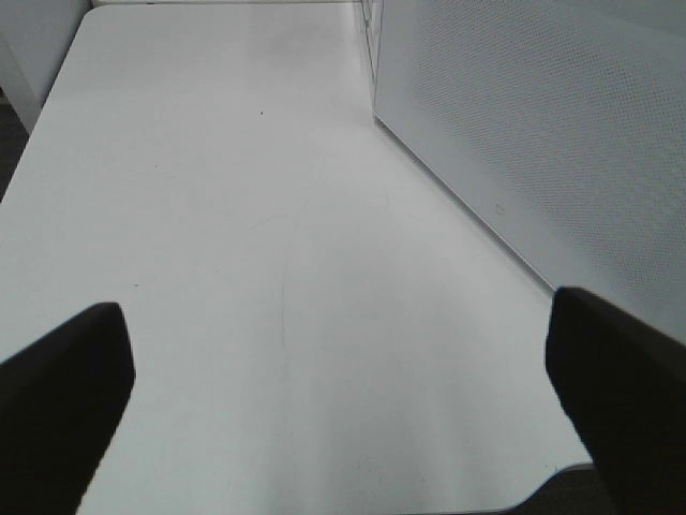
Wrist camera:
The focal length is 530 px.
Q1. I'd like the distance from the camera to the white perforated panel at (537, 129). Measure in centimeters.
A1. 34.7 centimeters

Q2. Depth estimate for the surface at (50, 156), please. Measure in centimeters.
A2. 50.5 centimeters

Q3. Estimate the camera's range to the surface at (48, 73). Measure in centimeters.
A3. 57.2 centimeters

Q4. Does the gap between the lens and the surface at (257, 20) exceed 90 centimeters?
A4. no

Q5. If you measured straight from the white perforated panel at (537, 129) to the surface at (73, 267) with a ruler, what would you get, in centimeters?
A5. 36.3 centimeters

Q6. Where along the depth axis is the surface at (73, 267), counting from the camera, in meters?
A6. 0.426 meters

